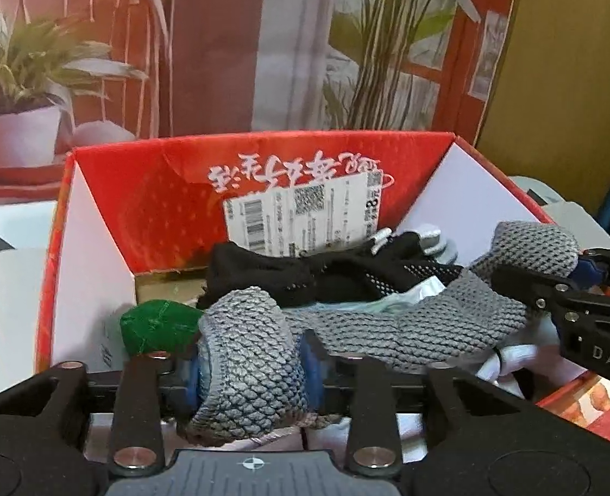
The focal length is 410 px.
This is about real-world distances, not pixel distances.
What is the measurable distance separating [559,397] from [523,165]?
0.621 m

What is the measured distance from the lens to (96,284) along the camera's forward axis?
20.7 centimetres

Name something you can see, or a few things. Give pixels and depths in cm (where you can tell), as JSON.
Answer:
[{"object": "open red strawberry box", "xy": [153, 201], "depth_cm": 26.5}, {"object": "grey knitted cloth", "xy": [414, 328]}, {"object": "shipping label", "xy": [306, 212], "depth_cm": 31.7}]

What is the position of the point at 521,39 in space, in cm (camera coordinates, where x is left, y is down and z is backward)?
(-36.2, -32.9, -52.6)

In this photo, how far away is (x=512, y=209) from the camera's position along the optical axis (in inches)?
10.86

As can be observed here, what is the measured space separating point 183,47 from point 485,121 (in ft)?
1.654

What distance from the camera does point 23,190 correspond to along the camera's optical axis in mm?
475

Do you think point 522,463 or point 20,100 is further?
point 20,100

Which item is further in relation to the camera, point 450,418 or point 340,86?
point 340,86

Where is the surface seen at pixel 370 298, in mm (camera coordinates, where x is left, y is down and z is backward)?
(-44, 33, -267)

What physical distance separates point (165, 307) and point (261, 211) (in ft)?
0.371

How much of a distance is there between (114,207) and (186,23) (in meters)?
0.287

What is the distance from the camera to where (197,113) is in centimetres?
50.4

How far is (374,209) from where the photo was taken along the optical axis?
0.342m

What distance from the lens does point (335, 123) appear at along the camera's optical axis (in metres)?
0.573

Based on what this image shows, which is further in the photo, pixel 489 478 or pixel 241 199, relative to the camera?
pixel 241 199

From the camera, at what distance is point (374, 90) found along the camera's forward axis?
54.7cm

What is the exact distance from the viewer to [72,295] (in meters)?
0.165
